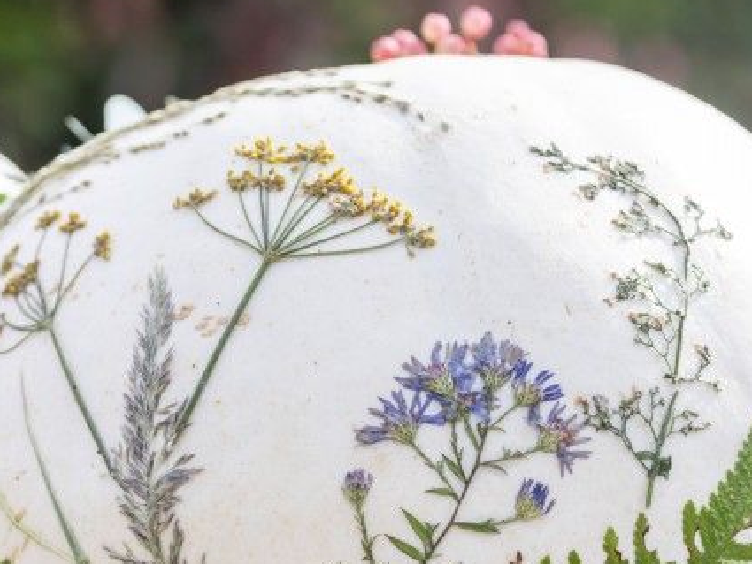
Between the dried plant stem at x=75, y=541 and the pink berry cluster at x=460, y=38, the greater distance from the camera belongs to the pink berry cluster.
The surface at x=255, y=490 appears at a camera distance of 88.1 centimeters.
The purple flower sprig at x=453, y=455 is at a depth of 87.8 centimeters.
